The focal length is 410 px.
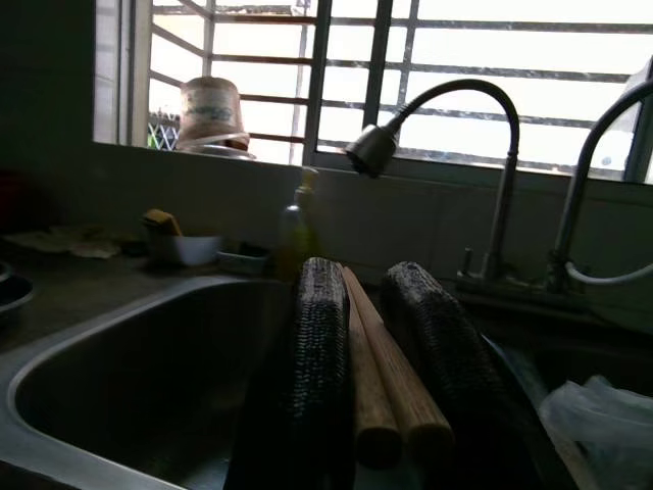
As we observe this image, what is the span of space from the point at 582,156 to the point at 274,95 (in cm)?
74.6

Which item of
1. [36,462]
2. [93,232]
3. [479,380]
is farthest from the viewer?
[93,232]

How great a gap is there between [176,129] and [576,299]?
93.7 cm

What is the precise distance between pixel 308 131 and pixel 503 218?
1.335 feet

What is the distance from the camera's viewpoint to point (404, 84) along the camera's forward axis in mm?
742

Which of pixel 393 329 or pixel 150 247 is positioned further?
pixel 150 247

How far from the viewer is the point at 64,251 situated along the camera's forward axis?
0.700m

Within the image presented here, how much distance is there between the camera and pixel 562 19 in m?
0.699

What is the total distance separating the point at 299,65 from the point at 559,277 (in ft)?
2.530

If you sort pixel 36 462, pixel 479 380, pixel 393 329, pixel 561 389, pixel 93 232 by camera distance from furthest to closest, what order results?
pixel 93 232 > pixel 561 389 > pixel 36 462 > pixel 393 329 > pixel 479 380

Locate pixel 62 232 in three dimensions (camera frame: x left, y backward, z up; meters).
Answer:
(0.513, -0.799, 0.017)

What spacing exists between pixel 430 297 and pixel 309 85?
2.535ft

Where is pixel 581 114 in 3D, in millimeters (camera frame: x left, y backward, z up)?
(-431, -694, 213)

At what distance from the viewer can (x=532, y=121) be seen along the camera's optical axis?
0.714 m

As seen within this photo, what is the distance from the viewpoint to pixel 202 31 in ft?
3.541

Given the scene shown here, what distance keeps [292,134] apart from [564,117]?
1.979 ft

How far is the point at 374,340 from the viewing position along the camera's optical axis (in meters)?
0.077

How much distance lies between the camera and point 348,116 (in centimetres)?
78.0

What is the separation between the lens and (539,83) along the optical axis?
2.326ft

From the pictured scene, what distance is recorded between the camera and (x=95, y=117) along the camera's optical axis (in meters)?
0.841

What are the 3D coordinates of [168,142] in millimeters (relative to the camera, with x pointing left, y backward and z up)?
(390, -1019, 244)

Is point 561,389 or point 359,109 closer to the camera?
point 561,389
